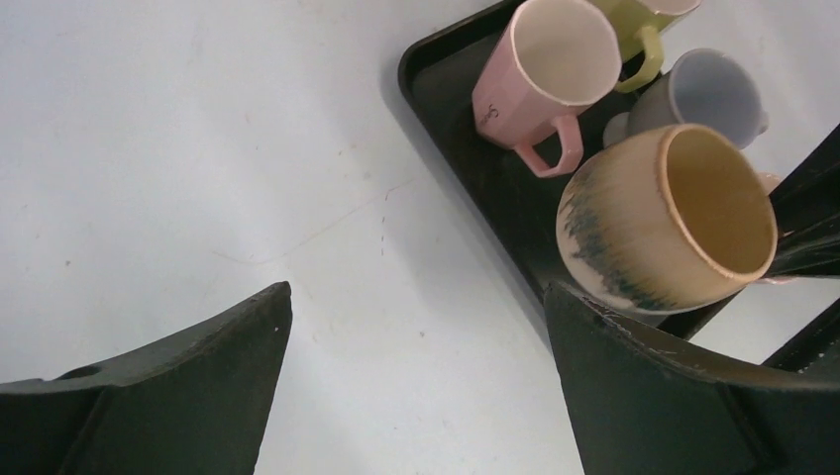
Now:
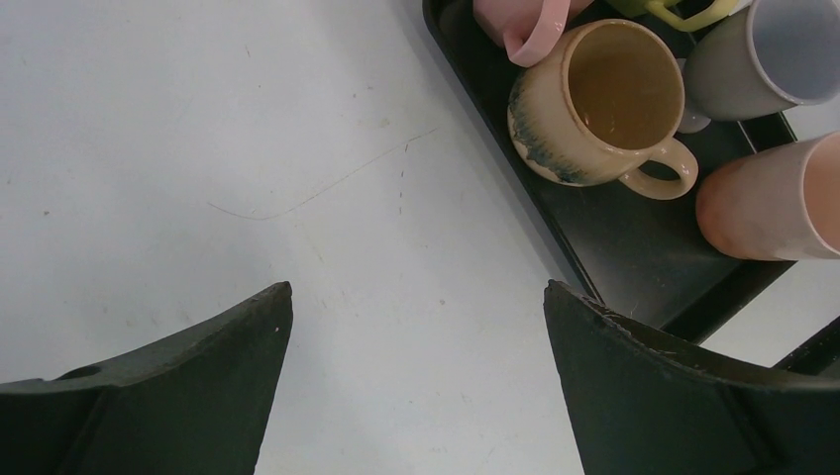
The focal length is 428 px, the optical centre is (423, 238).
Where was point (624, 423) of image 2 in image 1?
on the gripper
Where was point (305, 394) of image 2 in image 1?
[297, 422]
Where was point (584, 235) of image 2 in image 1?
[550, 269]
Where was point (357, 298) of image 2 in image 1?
[344, 332]
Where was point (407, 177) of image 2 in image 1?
[388, 223]
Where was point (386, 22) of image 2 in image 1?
[367, 90]
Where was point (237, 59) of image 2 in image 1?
[238, 126]
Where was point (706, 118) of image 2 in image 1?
hidden
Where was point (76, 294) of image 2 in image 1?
[92, 334]
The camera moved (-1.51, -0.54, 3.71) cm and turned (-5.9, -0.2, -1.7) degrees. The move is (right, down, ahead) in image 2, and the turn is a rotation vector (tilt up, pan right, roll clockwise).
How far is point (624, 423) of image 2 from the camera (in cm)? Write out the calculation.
Same point in image 1: it moves with the camera, so can't triangulate
Depth by eye ≈ 9.1 cm
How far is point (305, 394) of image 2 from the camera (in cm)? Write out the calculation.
Same point in image 1: (297, 422)
Lens distortion: small
With the camera's turn undone = (297, 422) rotated by (5.9, 0.2, 1.7) degrees = (299, 368)
Shift in y = 368 - 394 = -26 px
Pixels from centre = 368 - 238 = 130 px
Depth = (focal length × move down - pixels from centre × move ahead) / shift = (428 × (-0.54) - 130 × 3.71) / (-26) = (-231.12 - 482.3) / (-26) = -713.42 / (-26) = 27.4 cm
